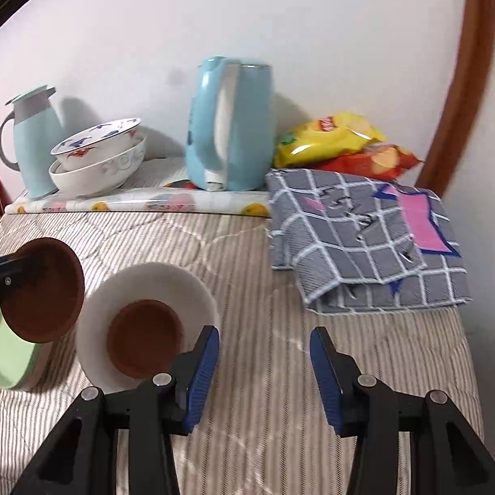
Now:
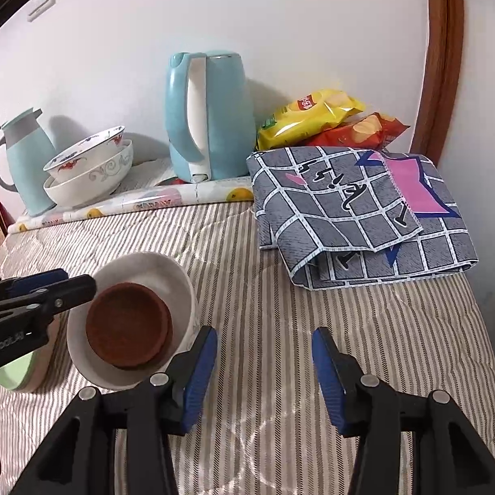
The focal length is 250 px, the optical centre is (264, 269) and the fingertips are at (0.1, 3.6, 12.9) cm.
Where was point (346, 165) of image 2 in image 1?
[362, 195]
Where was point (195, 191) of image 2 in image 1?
[210, 200]
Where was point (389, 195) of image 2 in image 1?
[399, 230]
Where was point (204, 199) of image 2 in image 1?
[218, 209]
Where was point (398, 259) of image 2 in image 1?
[400, 291]
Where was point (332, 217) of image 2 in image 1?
[347, 246]
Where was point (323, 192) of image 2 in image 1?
[339, 220]
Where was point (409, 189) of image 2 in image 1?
[418, 226]
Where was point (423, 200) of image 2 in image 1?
[429, 238]
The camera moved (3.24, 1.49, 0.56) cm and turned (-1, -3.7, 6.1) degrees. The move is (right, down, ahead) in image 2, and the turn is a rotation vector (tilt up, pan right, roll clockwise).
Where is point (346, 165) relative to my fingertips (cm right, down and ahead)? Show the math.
Same point in image 1: (362, 195)
Lens distortion: significant, but it mostly cancels in the depth
Corrected for the turn = (362, 195) rotated by (1, 3.7, -6.1) degrees = (373, 177)
Disparity in x = 373 - 346 = 27 px
Pixels from centre = 373 - 264 = 109 px
Depth = (focal length * move right - pixels from centre * move ahead) / disparity = (250 * 3.24 - 109 * 0.56) / 27 = (810 - 61.04) / 27 = 748.96 / 27 = 27.7 cm
Right of the camera ≈ 10.0 cm
Down from the camera ≈ -12.8 cm
From the fingertips = (right, down, depth) - fingertips = (10.0, -12.8, 27.7) - (0.1, 3.6, 12.9) = (9.9, -16.4, 14.8) cm
Is that point where the fingertips would close? no
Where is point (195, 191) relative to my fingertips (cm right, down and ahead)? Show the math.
Same point in image 1: (210, 200)
Lens distortion: too large to triangulate
Depth ≈ 31.8 cm
Right of the camera ≈ -9.4 cm
Down from the camera ≈ -10.6 cm
From the fingertips = (right, down, depth) - fingertips = (-9.4, -10.6, 31.8) - (0.1, 3.6, 12.9) = (-9.5, -14.2, 18.9) cm
Is that point where the fingertips would close? no
